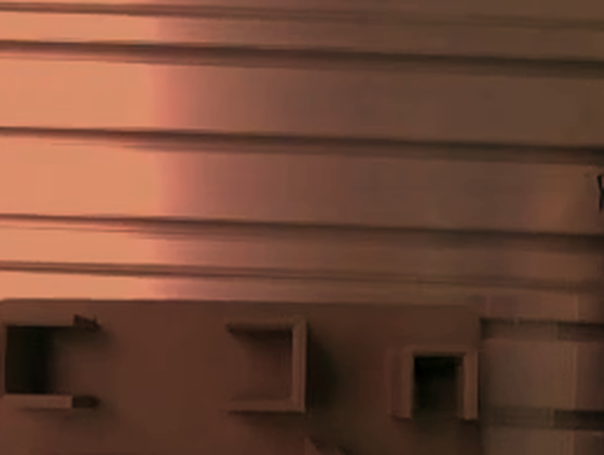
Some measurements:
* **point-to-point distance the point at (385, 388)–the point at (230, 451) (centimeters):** 7.4
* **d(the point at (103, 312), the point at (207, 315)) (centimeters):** 4.6
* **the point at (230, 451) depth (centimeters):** 40.1
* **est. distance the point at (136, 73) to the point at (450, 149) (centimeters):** 14.7
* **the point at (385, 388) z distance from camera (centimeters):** 40.7
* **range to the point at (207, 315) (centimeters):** 41.1
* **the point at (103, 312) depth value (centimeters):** 41.1
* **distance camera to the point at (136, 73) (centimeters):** 43.5
